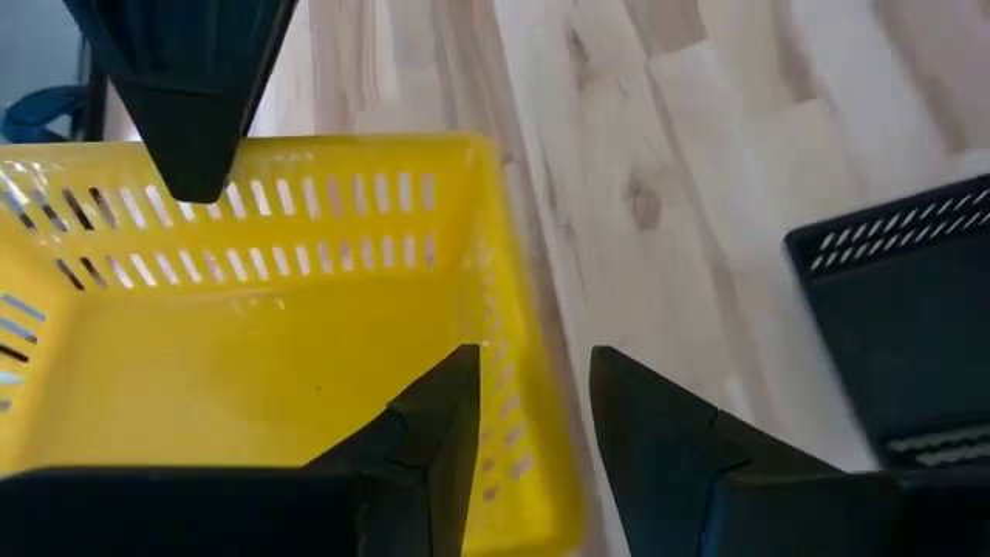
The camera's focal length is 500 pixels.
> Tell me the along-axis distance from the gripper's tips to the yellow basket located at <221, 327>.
8.4 cm
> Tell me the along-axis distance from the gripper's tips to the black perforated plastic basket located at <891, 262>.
15.4 cm
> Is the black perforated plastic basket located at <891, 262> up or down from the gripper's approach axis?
down
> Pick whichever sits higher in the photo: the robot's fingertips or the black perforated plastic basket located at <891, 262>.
the black perforated plastic basket located at <891, 262>
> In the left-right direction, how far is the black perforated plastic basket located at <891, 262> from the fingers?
19.7 cm right
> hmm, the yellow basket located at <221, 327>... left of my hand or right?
left
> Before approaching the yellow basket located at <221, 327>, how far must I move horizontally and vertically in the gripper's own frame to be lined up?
12.1 cm left, 2.9 cm down
